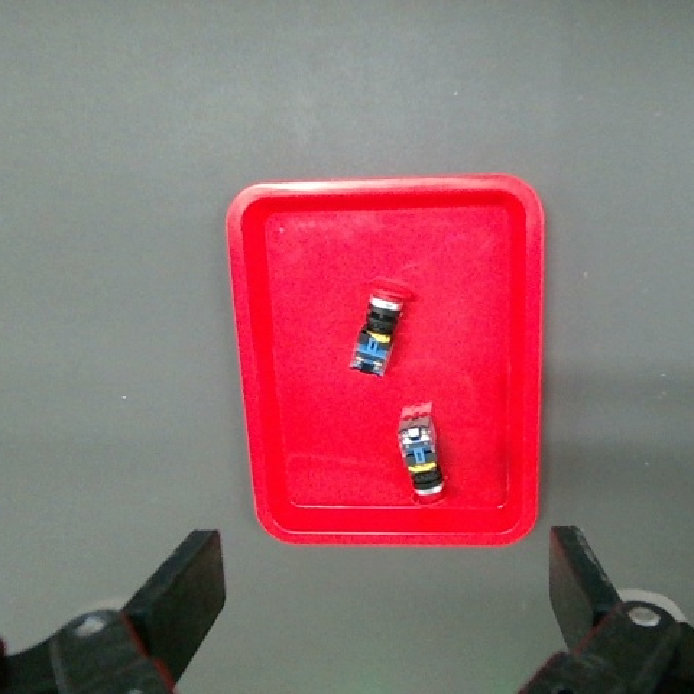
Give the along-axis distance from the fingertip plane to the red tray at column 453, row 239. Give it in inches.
13.4 in.
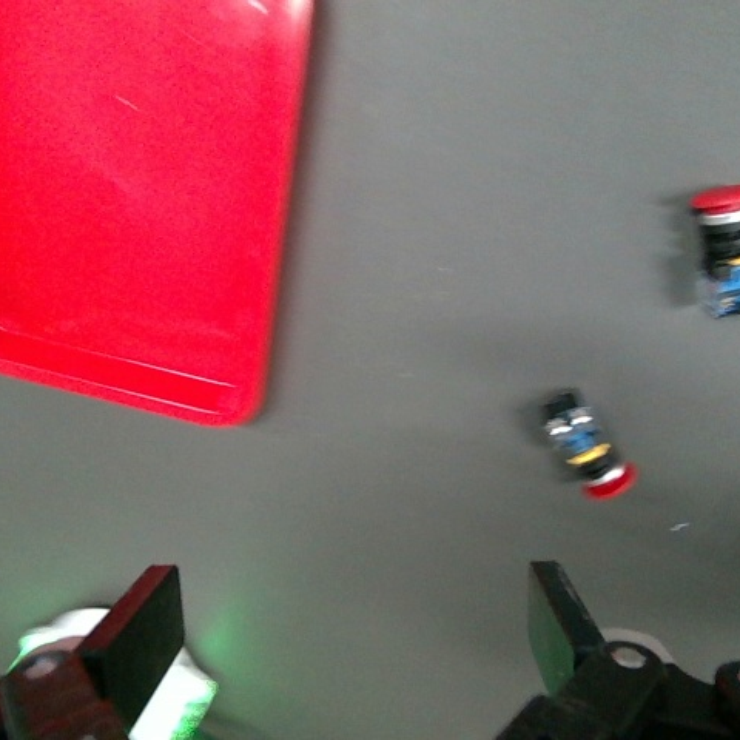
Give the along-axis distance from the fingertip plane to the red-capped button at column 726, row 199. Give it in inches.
8.2 in.
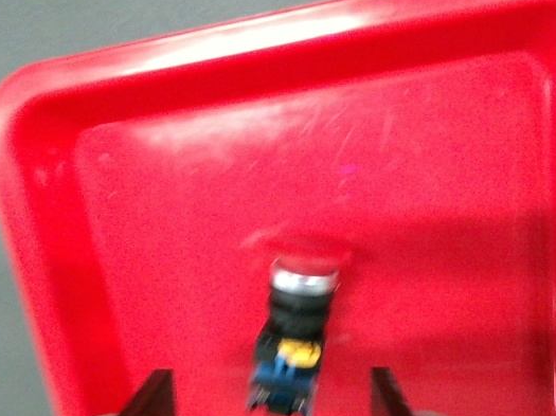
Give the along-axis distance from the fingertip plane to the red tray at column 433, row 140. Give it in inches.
0.9 in.
